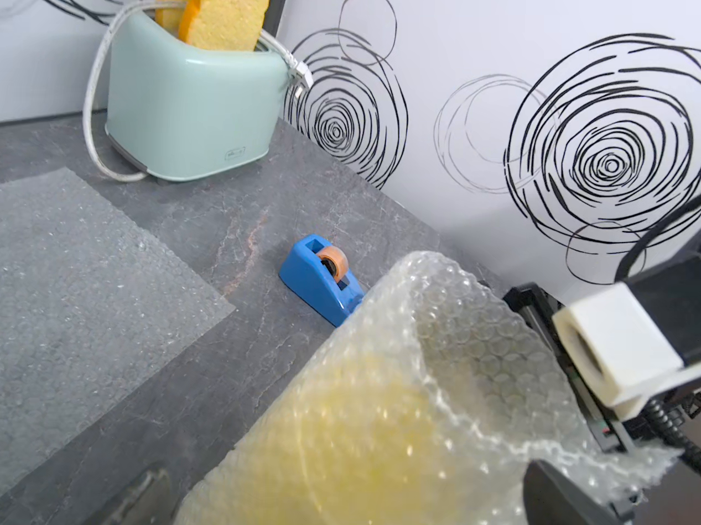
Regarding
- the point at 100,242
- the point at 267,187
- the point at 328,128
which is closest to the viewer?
the point at 100,242

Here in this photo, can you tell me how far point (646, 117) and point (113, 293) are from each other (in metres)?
0.735

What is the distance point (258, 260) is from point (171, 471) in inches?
9.18

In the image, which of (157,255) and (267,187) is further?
(267,187)

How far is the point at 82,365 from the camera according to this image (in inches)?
11.38

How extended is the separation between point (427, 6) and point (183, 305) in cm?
60.8

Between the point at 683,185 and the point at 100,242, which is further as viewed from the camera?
the point at 683,185

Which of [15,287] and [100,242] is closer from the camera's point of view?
[15,287]

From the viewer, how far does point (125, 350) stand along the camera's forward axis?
0.311 metres

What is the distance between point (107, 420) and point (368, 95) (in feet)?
2.186

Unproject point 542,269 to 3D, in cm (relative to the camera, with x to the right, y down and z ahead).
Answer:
(36.1, 1.3, 70.5)

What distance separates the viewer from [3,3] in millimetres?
406

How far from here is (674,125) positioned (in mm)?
550

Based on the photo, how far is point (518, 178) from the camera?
2.186 feet

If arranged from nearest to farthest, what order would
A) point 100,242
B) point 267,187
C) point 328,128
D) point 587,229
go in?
1. point 100,242
2. point 267,187
3. point 587,229
4. point 328,128

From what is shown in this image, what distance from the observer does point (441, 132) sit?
2.296 feet

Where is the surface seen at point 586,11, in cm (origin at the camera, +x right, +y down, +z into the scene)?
(34.6, -34.7, 55.0)

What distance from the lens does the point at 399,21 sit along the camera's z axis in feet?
2.193

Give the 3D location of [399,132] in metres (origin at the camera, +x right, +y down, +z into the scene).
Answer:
(0.097, -0.241, 0.736)

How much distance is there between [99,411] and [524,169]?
0.676 meters

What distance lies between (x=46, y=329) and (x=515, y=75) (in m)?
0.698

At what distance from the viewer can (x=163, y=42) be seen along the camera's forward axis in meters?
0.377

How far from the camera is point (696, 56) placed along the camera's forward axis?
1.690 ft
